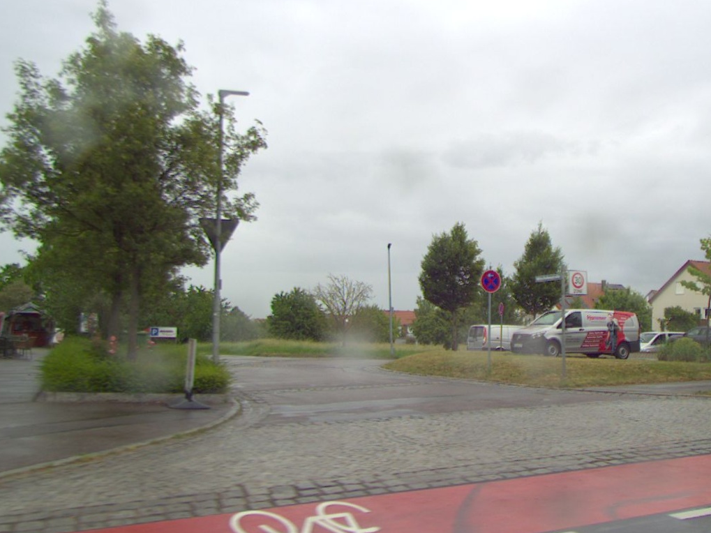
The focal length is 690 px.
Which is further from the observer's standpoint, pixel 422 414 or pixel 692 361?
pixel 692 361

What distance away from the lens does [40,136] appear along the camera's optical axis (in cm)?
1256

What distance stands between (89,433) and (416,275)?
21.7 m

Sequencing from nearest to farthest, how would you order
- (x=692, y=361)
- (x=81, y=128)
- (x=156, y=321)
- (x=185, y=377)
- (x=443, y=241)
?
(x=81, y=128)
(x=185, y=377)
(x=692, y=361)
(x=443, y=241)
(x=156, y=321)

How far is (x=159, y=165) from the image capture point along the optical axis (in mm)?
13297

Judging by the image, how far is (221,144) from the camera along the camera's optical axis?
13072 millimetres

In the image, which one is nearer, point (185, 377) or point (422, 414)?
point (422, 414)

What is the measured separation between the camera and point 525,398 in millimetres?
12322

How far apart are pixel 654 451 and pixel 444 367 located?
41.1ft

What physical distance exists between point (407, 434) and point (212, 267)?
7.50 m

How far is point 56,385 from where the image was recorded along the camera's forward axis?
40.4 feet

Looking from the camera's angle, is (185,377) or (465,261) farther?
(465,261)

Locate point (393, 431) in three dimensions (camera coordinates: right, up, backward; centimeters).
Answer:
(50, -201, -858)

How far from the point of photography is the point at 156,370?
42.2 feet

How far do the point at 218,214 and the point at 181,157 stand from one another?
2.47 m

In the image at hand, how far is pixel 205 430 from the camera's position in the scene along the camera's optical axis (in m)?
9.12

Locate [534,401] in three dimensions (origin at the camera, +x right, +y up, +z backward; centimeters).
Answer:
(315, -228, -1173)

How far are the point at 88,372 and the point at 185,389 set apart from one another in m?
1.64

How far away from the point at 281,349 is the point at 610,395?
2640 cm

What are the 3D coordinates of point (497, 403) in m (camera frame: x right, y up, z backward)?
(2.48, -2.31, -11.71)

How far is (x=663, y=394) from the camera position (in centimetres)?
1271

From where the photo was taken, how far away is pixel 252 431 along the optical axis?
880cm

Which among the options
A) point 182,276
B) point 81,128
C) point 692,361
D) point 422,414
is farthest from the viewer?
point 182,276
